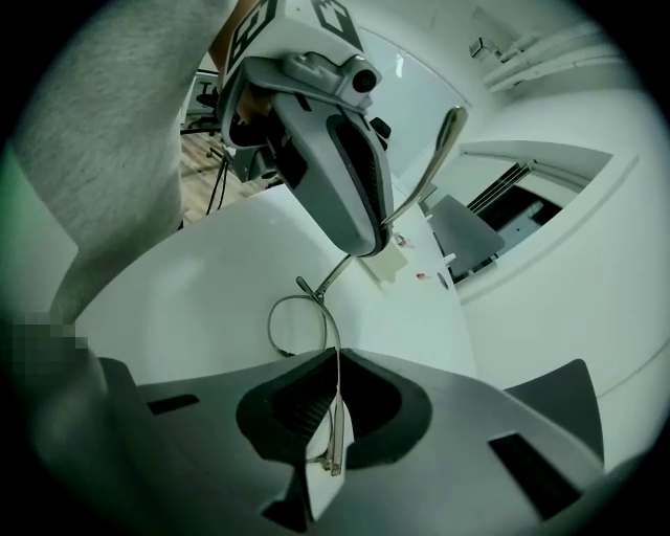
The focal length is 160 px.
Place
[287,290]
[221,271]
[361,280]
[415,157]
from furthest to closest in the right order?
[415,157]
[361,280]
[287,290]
[221,271]

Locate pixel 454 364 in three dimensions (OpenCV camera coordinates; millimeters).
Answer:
(234, 191, 248)

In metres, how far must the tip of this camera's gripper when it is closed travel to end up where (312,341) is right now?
0.029

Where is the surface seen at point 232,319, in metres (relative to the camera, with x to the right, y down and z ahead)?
(-0.078, 0.037, 0.102)

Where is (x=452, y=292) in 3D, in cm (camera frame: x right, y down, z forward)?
(40.2, 8.0, 48.5)

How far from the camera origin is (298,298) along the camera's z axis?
0.145 m

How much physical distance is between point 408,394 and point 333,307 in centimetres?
12.0

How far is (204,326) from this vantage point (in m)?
0.088

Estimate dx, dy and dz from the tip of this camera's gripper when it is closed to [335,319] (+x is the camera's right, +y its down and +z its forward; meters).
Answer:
(0.004, -0.003, 0.049)

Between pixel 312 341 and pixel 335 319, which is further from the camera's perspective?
pixel 335 319

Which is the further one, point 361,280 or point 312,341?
point 361,280

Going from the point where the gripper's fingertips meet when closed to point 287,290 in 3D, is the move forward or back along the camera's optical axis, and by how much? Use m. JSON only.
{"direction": "forward", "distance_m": 0.037}

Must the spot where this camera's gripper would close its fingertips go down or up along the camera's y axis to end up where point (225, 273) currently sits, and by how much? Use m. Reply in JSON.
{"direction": "up", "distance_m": 0.050}

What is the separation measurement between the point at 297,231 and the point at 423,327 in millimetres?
253

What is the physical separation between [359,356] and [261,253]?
0.127 metres

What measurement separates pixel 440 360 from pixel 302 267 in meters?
0.274

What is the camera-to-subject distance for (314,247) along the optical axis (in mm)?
197

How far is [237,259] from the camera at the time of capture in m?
0.129

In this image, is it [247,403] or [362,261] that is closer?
[247,403]

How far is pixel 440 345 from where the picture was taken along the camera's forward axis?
24.9 cm

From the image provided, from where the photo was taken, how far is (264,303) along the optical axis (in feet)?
0.406

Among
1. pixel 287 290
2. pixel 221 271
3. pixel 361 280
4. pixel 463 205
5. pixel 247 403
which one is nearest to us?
pixel 247 403

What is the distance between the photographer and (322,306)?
0.156 metres

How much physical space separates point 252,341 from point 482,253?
730mm

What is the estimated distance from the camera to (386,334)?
0.186 meters

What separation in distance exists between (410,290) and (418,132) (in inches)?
103.83

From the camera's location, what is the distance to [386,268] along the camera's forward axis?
0.708ft
